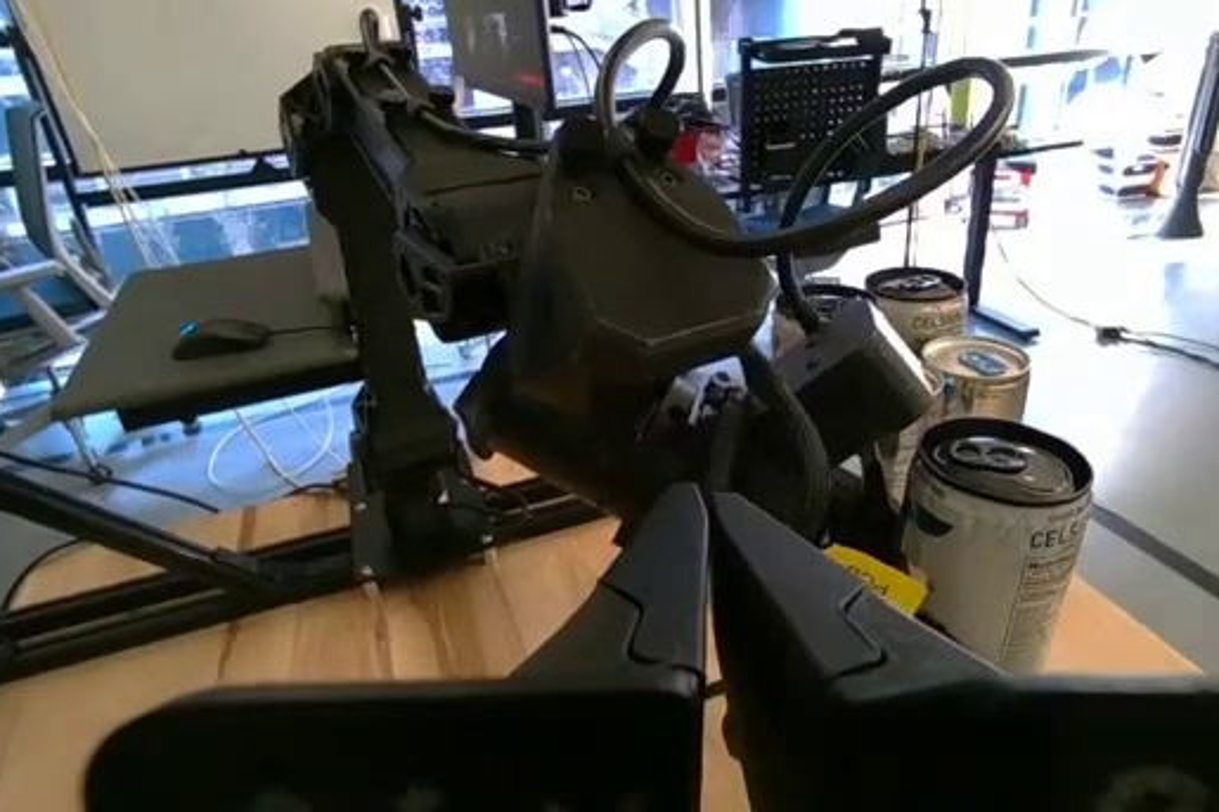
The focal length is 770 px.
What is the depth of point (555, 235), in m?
0.204
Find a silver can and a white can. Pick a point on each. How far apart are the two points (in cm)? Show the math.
Silver can: pixel (978, 363), depth ≈ 38.1 cm
White can: pixel (921, 292), depth ≈ 41.2 cm
Gap in the image plane ≈ 4.3 cm
Depth gap = 41.2 − 38.1 = 3.1 cm
Distance = √(gap in the image plane² + depth gap²) = √(4.3² + 3.1²) = 5.3 cm
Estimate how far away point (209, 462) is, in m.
2.551
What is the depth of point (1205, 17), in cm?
389.3
